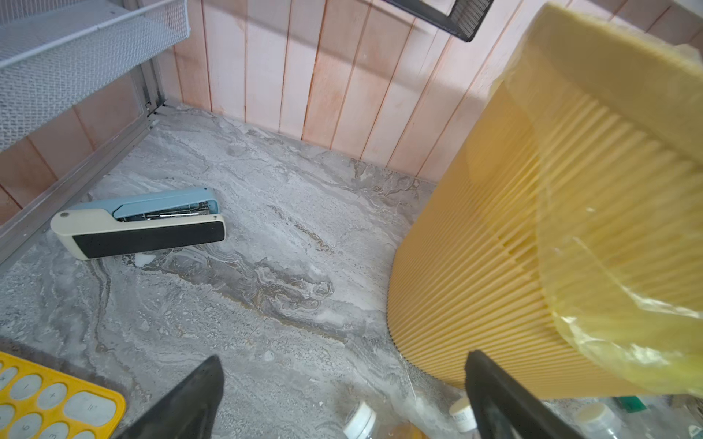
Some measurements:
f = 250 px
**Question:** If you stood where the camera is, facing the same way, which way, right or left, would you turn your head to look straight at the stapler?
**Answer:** left

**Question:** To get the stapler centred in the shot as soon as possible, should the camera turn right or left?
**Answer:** left

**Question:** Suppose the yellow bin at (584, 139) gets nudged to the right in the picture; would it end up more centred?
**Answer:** no

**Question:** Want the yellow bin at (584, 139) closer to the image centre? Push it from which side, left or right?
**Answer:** right

